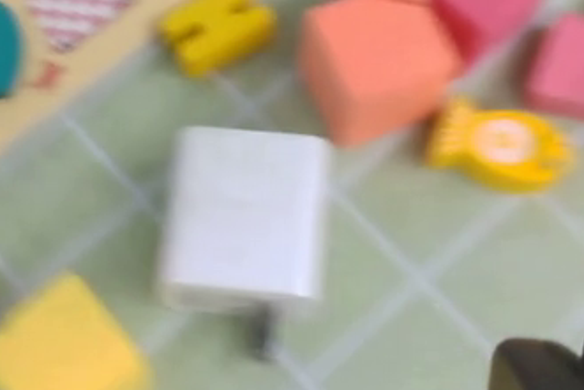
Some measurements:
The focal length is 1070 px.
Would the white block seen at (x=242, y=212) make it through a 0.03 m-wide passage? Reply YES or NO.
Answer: NO.
